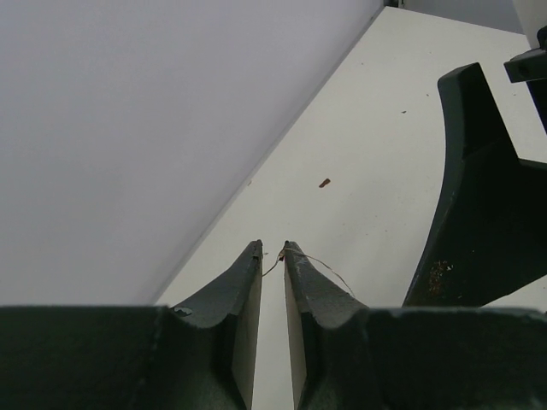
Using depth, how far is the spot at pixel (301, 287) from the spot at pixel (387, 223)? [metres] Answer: My estimate is 0.360 metres.
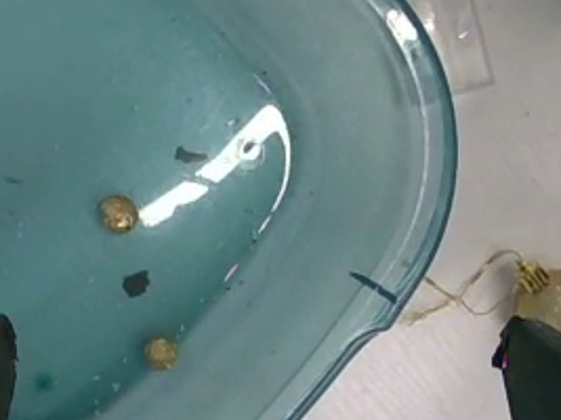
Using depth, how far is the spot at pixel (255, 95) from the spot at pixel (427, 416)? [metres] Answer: My estimate is 0.160 metres.
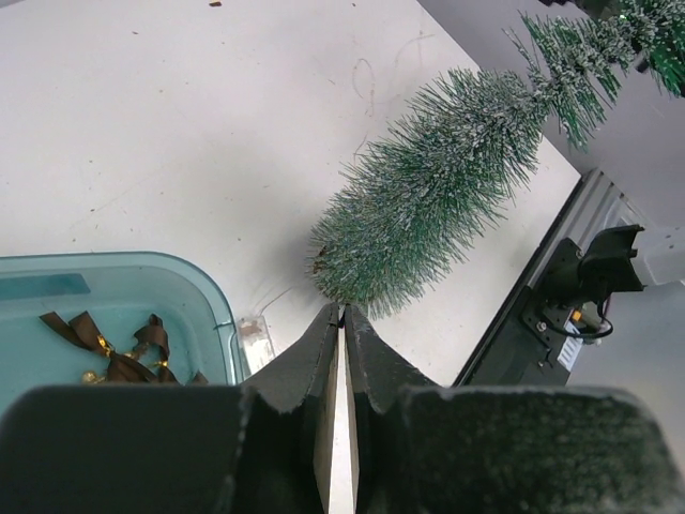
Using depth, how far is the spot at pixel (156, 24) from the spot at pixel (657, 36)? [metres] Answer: My estimate is 0.565 metres.
